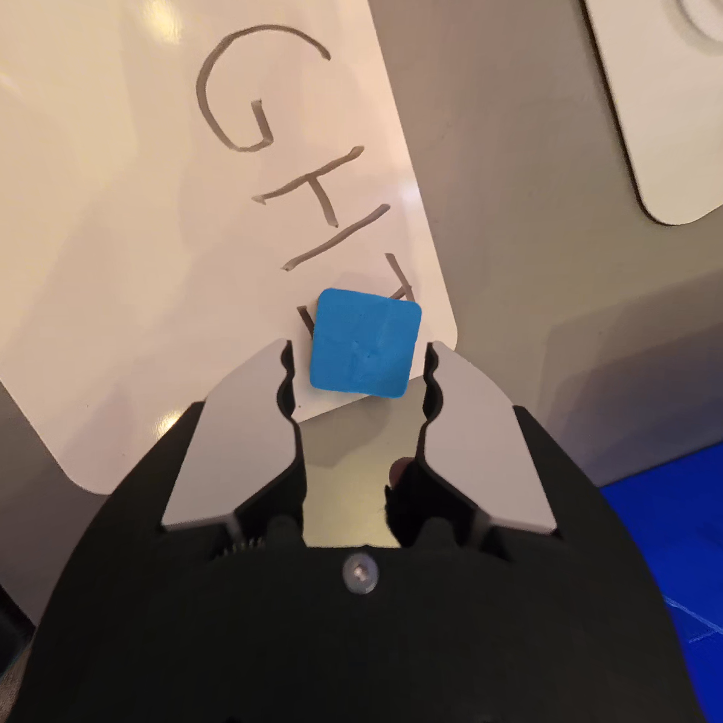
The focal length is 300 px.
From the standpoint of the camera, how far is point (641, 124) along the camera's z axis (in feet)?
0.535

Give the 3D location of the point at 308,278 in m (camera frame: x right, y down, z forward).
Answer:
(-0.028, -0.044, 0.159)

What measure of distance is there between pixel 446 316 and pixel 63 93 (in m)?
0.201

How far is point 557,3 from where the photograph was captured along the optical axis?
0.148 m

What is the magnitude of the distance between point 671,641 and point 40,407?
236mm

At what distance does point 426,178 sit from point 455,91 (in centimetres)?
4.2

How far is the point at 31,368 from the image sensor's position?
0.490 ft

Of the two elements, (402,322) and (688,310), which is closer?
(402,322)

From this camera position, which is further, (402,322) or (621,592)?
(402,322)

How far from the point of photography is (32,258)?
140mm

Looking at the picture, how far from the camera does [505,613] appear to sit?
4.5cm

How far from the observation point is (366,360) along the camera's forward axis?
13.9 cm

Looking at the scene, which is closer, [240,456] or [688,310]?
[240,456]

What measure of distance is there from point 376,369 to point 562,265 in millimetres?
131

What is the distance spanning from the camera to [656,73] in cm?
15.8

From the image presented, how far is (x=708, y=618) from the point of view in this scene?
0.415 ft

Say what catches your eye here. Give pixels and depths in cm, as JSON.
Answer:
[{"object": "blue square eraser", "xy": [364, 345], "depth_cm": 13.8}]

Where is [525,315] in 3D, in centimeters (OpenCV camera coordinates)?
(9.7, -2.7, 18.1)
